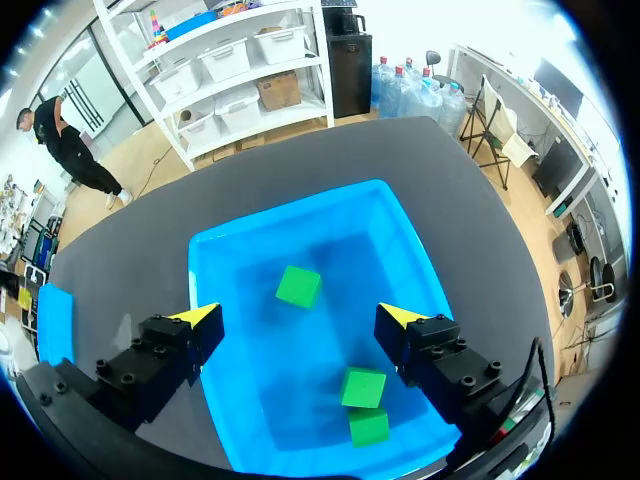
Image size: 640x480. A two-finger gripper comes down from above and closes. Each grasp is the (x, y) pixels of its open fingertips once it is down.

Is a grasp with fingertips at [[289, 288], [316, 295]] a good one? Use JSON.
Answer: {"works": false, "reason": "too_narrow"}

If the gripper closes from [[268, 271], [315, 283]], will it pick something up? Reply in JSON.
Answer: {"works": false, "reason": "finger_hits_object"}

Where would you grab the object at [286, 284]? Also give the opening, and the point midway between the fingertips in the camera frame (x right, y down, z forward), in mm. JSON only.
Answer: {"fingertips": [[277, 283], [330, 300]], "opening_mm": 52, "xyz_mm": [-4, 52, 187]}

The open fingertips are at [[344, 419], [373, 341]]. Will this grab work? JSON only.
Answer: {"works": true}

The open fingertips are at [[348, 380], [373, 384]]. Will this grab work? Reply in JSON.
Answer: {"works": false, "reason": "too_narrow"}

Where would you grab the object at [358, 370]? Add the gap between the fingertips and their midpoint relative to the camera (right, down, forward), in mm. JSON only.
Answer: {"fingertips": [[331, 377], [389, 385]], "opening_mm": 51, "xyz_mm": [44, 126, 142]}

